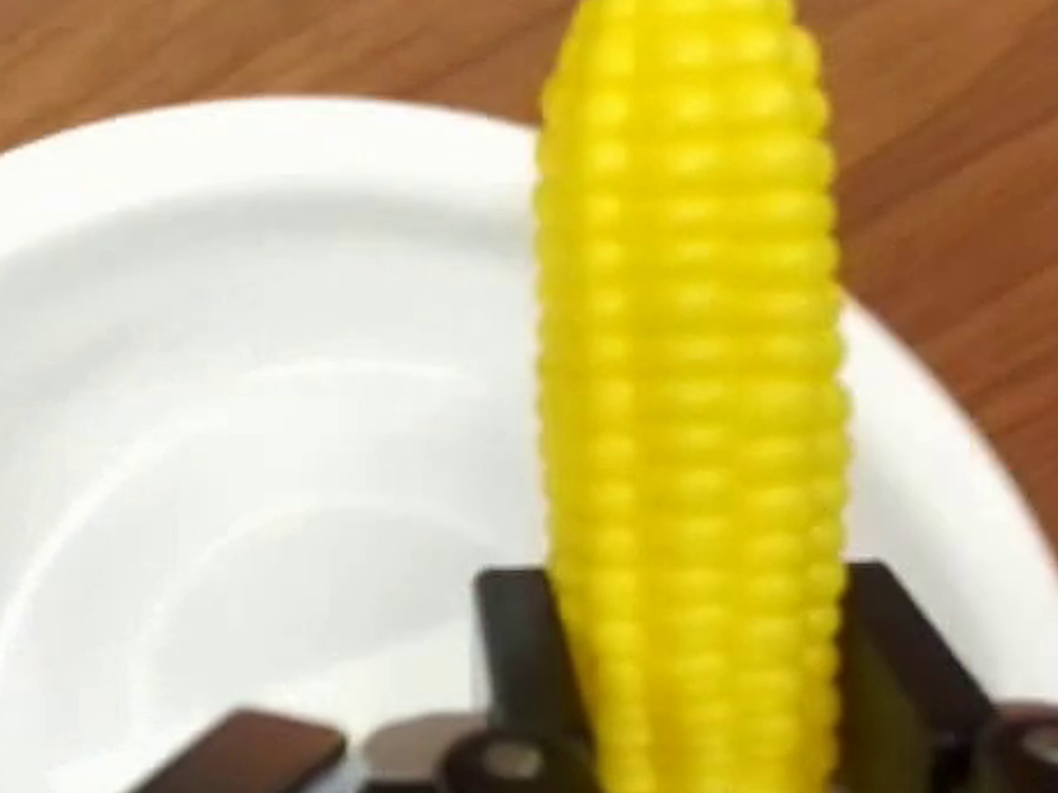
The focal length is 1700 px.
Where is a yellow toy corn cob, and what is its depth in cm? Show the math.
Position in the image: (685, 168)
Edge pixels: (540, 413), (844, 407)
Size in the image = √((844 − 540)² + (413 − 407)²) = 304 px
Physical size ≈ 2.7 cm
Depth = focal length × physical size ÷ size in the image = 1700 × 2.7 ÷ 304 = 15.1 cm
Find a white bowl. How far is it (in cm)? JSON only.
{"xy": [89, 485], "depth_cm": 28.0}
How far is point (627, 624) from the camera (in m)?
0.155
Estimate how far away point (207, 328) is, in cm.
25.4
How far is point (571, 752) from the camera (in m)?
0.128
